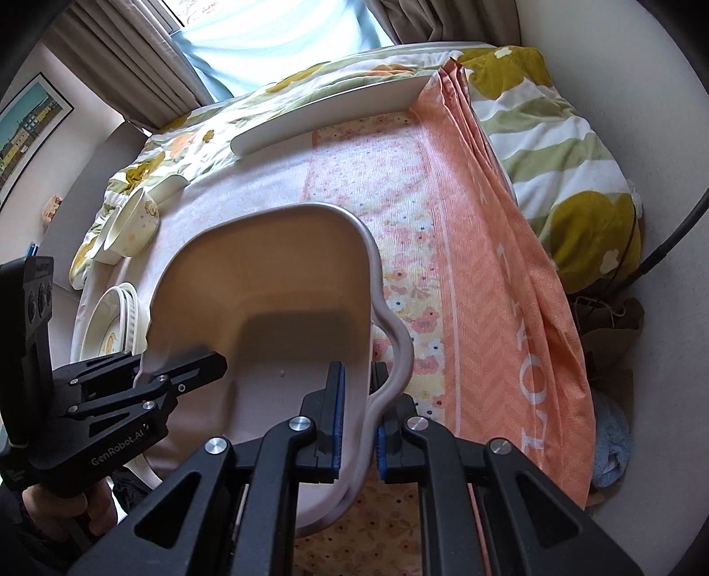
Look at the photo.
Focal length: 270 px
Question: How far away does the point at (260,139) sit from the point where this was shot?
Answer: Approx. 26.5cm.

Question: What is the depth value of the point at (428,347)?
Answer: Approx. 13.9cm.

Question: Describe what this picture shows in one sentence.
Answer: A black gripper holds a large plastic basin by its rim over a bed covered with patterned cloths, with bowls on the left and another gripper held by a hand at the left edge.

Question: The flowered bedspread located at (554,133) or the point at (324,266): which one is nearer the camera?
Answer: The point at (324,266).

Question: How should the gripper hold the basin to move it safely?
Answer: Pinch its rim firmly and keep it steady so it doesn't swing into the bowls nearby.

